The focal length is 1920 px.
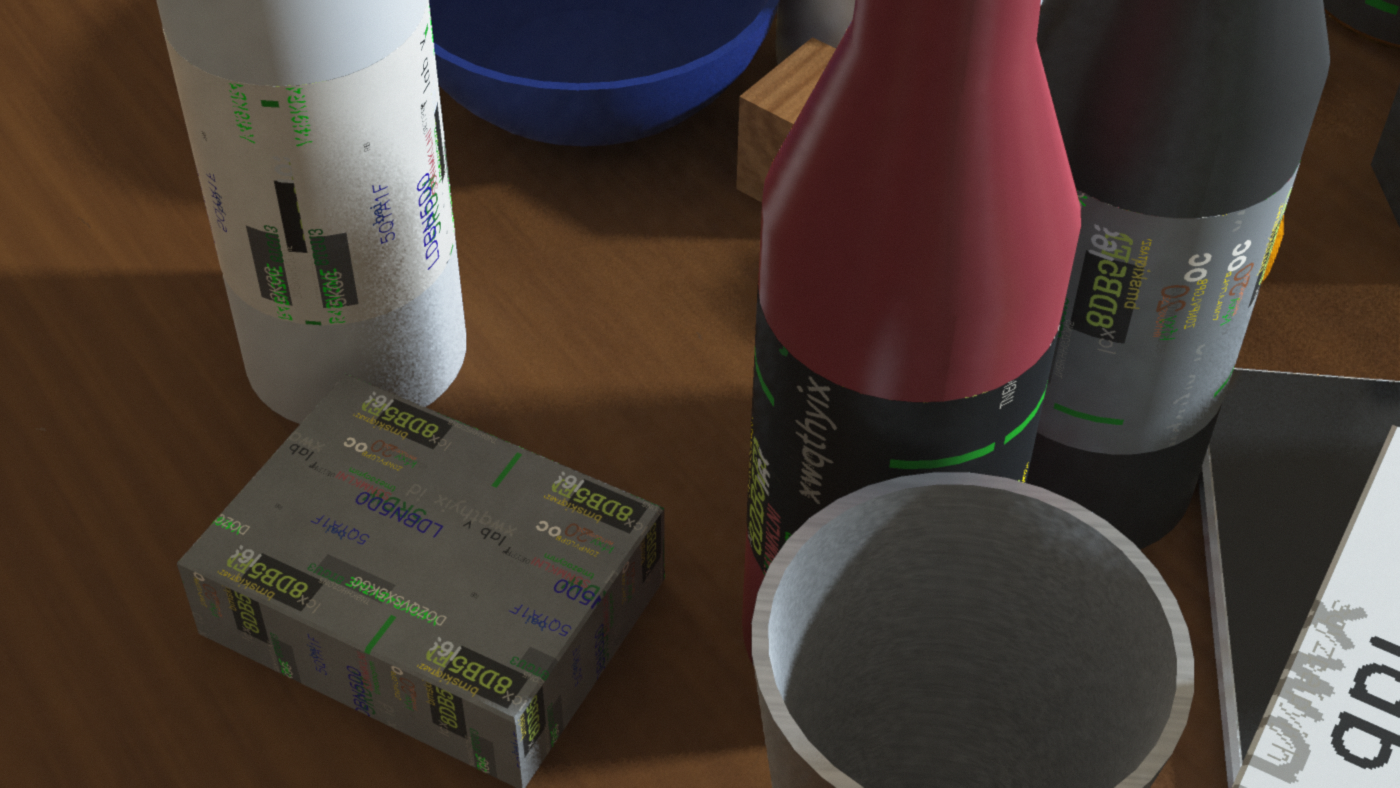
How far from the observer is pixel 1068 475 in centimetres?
46.0

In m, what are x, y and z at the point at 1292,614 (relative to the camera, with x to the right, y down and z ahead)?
(0.141, 0.053, 0.459)

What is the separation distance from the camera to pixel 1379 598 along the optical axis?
269 millimetres

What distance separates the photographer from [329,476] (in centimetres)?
45.7

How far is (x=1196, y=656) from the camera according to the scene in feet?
1.512

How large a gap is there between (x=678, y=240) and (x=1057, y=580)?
0.700 ft

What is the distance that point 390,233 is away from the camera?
462mm

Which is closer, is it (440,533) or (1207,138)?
(1207,138)

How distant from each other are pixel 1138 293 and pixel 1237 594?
9.4 centimetres

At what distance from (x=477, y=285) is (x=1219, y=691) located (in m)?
0.229

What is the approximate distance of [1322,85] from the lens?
15.29 inches

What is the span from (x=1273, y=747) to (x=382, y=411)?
270 mm

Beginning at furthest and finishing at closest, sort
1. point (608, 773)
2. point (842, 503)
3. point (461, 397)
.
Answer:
point (461, 397), point (608, 773), point (842, 503)

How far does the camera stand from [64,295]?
53.8 cm

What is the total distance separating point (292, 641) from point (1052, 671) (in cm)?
17.2

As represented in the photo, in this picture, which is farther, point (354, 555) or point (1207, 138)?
point (354, 555)

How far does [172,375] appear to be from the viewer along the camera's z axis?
51.8 cm

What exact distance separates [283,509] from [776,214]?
158 mm

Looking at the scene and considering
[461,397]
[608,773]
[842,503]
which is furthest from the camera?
[461,397]

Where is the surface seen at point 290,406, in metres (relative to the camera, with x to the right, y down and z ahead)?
(-0.107, 0.003, 0.503)

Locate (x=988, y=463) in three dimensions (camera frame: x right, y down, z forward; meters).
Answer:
(0.057, 0.014, 0.380)

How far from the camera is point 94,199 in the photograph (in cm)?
56.4
